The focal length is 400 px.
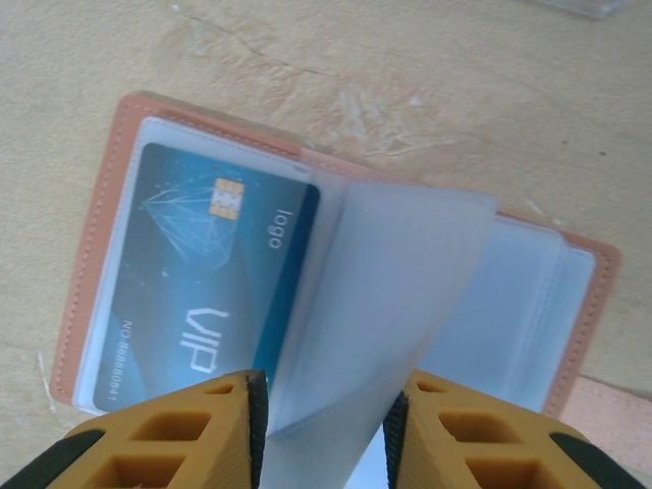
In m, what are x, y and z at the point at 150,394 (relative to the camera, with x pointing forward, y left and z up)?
(0.128, 0.055, -0.049)

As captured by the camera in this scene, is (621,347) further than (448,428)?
Yes

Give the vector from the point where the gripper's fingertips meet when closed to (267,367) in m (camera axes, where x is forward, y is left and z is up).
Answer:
(0.029, 0.018, -0.005)

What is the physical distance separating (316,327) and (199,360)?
3.9cm

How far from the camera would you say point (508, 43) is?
0.390ft

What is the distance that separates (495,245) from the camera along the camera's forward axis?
0.375 feet

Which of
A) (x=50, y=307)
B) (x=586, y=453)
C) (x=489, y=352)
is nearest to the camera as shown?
(x=586, y=453)

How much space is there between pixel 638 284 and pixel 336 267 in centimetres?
9.4

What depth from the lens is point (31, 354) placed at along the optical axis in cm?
13.7

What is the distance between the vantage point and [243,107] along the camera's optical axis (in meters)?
0.125

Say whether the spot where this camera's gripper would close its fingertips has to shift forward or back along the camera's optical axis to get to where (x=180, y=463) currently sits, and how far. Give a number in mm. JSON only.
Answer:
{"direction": "back", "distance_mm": 36}

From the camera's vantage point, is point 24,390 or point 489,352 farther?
point 24,390

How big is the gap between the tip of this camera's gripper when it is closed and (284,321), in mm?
32

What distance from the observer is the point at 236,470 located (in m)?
0.070

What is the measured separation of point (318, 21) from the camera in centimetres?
12.2

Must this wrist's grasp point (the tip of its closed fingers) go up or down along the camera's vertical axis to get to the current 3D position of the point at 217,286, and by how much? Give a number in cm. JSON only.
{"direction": "up", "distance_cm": 2.0}

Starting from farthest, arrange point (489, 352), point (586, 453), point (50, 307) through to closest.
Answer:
point (50, 307) > point (489, 352) > point (586, 453)

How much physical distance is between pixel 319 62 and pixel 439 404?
0.101 meters

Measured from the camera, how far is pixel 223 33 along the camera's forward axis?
124 mm

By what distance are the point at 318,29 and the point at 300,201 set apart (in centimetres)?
5.4

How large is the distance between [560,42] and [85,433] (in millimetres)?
151

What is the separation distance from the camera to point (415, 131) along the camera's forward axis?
123 millimetres

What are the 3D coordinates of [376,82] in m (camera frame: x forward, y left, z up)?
(0.122, -0.016, 0.049)

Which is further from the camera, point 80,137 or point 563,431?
point 80,137

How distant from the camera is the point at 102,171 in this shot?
130 mm

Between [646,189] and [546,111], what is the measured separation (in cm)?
3.9

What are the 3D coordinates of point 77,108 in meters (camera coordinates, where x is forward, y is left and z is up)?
(0.129, 0.079, 0.043)
